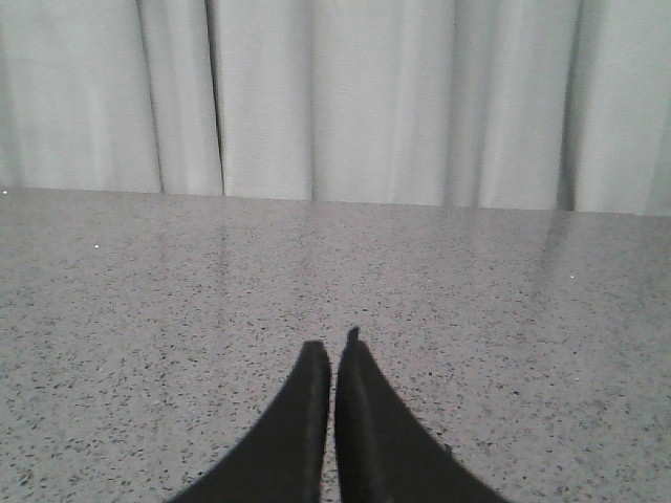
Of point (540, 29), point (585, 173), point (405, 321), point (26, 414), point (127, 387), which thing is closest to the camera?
point (26, 414)

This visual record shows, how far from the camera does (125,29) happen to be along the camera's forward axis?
22.33 inches

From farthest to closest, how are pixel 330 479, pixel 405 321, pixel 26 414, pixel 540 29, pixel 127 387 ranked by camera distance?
pixel 540 29, pixel 405 321, pixel 127 387, pixel 26 414, pixel 330 479

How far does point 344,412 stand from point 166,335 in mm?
256

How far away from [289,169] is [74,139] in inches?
10.03

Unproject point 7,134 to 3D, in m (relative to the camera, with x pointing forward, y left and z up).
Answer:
(0.626, 0.393, 0.115)

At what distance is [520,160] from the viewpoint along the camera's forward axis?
60.8cm

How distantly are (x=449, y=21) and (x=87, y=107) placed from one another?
0.415 metres

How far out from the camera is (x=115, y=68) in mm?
578

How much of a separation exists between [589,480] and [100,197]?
56.1 centimetres

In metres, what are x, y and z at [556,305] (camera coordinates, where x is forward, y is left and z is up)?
(0.383, -0.162, -0.055)

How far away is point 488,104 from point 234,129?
29.1cm

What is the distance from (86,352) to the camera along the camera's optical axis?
30.6cm

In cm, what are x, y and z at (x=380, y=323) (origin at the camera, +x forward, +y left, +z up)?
(34.8, -3.0, -6.2)

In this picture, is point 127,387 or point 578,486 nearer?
point 578,486

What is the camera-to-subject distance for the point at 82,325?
1.101ft

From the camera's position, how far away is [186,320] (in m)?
0.345

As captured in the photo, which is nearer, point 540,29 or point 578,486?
point 578,486

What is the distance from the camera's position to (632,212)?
2.042ft

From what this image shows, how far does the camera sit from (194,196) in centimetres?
62.2

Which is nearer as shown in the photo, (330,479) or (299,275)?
(330,479)

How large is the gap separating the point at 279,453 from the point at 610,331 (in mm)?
339

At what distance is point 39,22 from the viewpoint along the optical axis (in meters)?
0.572
